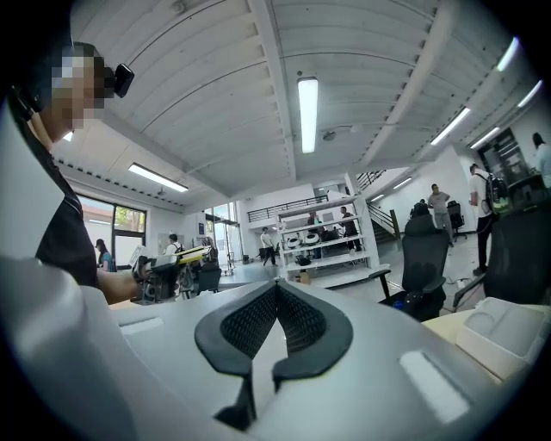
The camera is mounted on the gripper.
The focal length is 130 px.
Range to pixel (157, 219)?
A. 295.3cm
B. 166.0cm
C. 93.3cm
A.
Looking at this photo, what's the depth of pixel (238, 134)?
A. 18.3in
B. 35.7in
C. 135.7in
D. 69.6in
D.
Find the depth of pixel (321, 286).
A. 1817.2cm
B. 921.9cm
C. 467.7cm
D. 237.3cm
D.
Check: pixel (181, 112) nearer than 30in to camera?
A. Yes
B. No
B.
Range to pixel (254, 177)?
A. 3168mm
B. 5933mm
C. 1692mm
A.
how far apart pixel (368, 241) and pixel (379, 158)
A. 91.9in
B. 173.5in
A.
